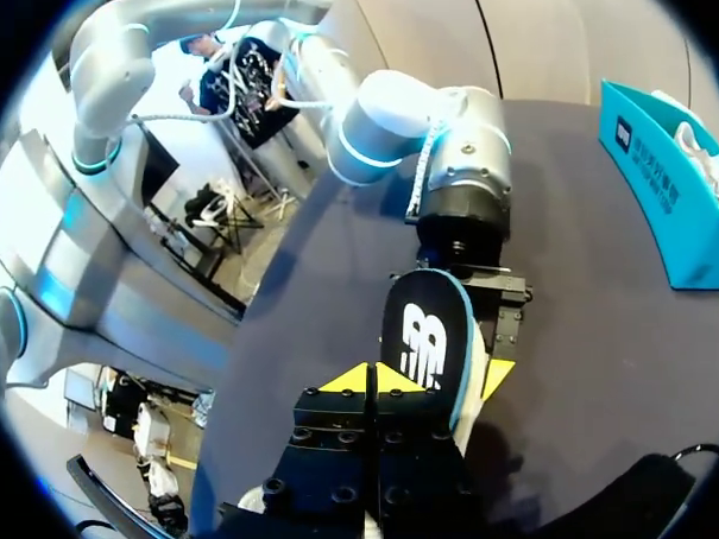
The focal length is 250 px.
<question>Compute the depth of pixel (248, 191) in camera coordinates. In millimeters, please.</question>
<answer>Pixel (248, 191) sits about 2778 millimeters away.</answer>
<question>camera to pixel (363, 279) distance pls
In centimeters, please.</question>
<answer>About 33.1 centimeters.</answer>
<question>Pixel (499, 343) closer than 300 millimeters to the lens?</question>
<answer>yes</answer>
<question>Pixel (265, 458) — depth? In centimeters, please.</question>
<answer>Close to 23.4 centimeters.</answer>
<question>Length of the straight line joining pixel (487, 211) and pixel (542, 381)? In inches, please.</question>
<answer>Somewhere around 6.7 inches.</answer>
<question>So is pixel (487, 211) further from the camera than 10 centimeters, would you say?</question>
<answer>yes</answer>
